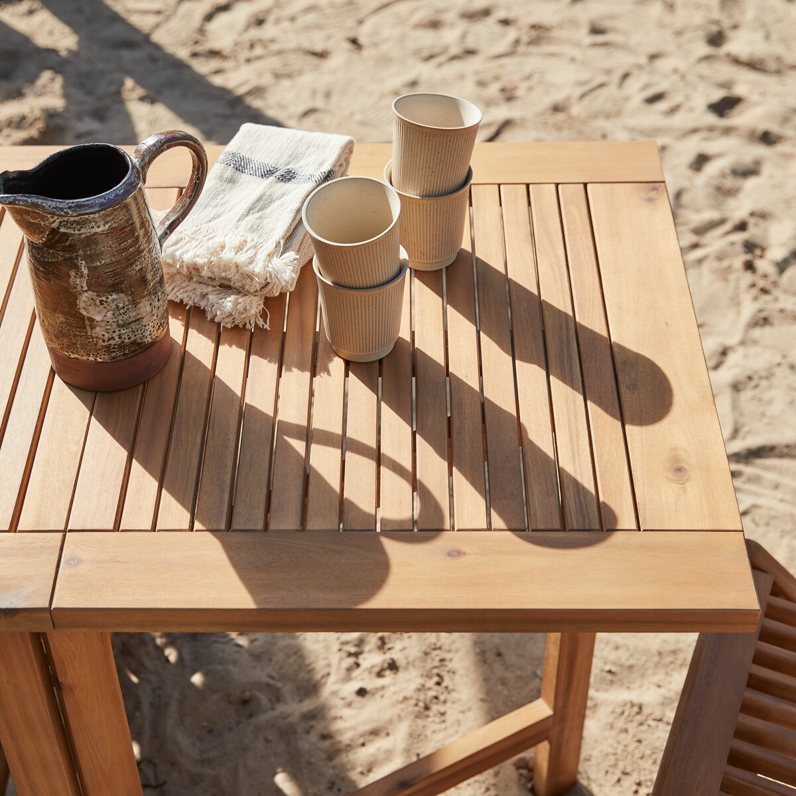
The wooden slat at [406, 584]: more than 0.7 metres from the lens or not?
yes
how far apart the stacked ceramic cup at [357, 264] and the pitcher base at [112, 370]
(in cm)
23.4 centimetres
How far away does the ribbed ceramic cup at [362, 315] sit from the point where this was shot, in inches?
49.4 inches
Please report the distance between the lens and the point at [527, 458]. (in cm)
123.3 centimetres
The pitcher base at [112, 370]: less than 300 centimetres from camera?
yes
